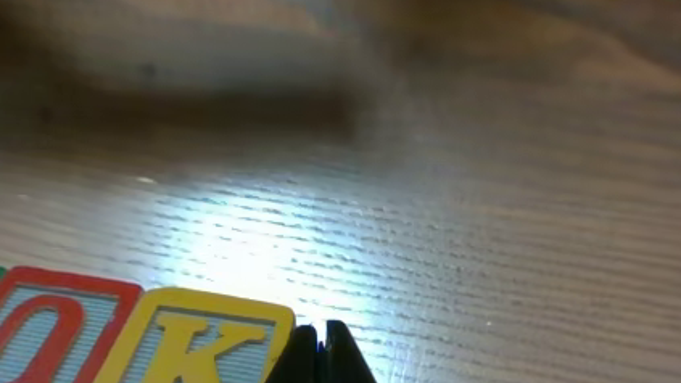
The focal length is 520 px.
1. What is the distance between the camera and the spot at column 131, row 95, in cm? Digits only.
15.6
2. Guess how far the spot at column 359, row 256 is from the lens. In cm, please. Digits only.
16.4
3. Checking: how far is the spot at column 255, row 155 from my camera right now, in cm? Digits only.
15.8
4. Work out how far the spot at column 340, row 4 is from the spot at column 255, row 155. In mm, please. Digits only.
51
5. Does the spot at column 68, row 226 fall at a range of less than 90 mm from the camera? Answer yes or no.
no
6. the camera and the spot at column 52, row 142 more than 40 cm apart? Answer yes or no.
no
